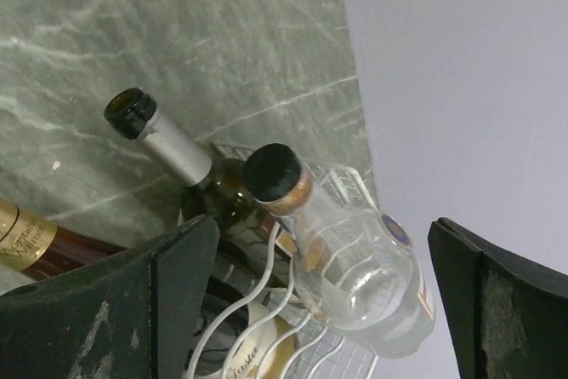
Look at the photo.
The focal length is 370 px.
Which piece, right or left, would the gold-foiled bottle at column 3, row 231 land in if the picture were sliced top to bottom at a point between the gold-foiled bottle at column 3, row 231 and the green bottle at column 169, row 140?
left
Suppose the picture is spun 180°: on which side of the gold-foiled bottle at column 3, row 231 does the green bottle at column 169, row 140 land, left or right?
left
